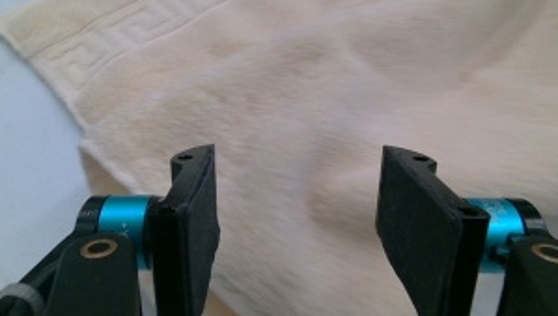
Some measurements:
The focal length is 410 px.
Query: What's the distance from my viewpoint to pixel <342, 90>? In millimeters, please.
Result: 211 mm, roughly.
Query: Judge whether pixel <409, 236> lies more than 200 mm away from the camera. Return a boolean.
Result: False
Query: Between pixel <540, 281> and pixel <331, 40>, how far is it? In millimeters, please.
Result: The distance is about 177 mm.
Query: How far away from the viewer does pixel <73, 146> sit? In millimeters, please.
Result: Around 204 mm.
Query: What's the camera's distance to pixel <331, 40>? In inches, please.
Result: Around 8.6 in.
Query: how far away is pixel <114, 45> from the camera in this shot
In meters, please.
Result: Looks like 0.246 m.
